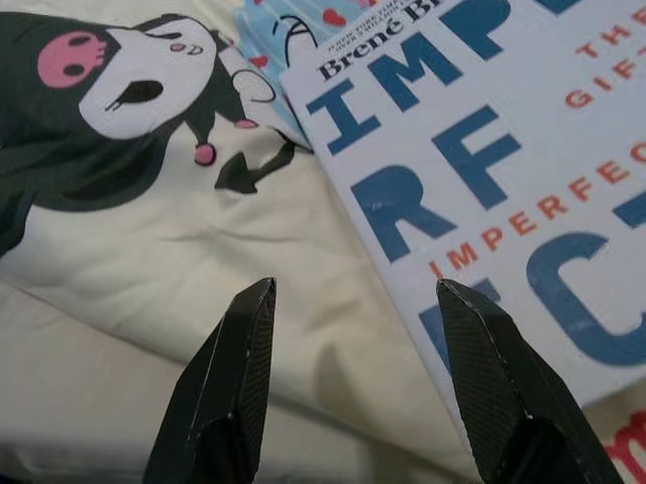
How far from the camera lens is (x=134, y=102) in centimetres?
19.5

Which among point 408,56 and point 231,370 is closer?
point 231,370

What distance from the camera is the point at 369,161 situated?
16.6 cm

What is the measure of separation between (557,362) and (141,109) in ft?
0.631

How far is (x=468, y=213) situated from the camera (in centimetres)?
13.9

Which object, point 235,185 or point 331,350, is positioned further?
point 235,185

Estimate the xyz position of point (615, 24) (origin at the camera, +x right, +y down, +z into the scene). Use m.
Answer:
(0.104, -0.078, 0.149)

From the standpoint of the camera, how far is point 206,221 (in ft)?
0.550

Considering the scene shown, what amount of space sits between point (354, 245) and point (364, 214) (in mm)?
13

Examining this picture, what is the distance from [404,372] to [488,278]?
0.040 meters

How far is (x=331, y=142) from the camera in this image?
0.178 meters

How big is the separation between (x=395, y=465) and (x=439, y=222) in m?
0.091

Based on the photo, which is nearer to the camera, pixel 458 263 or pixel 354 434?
pixel 458 263

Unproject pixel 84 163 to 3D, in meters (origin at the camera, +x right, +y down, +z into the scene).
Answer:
(-0.113, -0.036, 0.194)

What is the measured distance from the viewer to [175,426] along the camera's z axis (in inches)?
2.59

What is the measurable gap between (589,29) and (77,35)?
0.807ft

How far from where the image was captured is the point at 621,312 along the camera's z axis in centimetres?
10.8

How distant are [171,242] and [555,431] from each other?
0.145m

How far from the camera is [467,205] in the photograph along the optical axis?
140mm

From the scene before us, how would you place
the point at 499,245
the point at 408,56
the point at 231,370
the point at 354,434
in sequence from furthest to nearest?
the point at 408,56 > the point at 354,434 > the point at 499,245 > the point at 231,370

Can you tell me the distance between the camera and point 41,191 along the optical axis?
0.194 m

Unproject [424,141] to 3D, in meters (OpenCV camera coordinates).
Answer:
(0.039, -0.038, 0.160)

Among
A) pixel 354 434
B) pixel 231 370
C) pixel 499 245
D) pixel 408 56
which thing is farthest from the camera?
pixel 408 56
